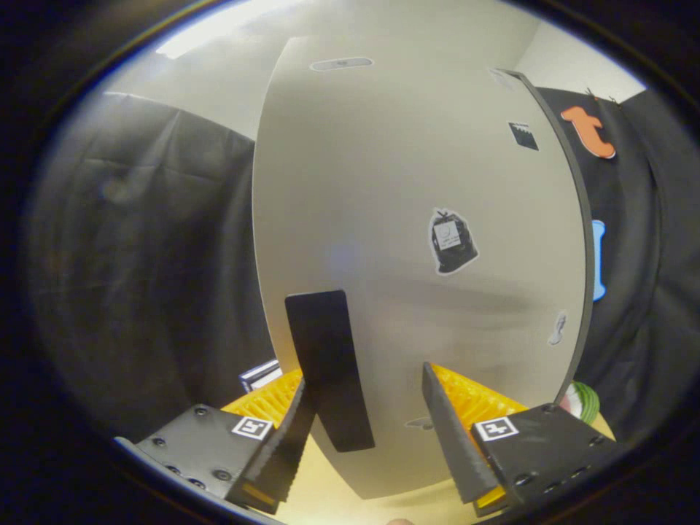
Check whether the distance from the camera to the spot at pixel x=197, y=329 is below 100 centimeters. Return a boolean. true
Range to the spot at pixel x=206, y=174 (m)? 0.774 meters
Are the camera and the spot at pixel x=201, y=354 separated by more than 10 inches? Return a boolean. true
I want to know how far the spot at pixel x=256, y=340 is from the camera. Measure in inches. 38.8 inches
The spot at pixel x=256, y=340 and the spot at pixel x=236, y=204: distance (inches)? 27.7 inches
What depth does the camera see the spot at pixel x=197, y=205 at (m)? 0.765 meters
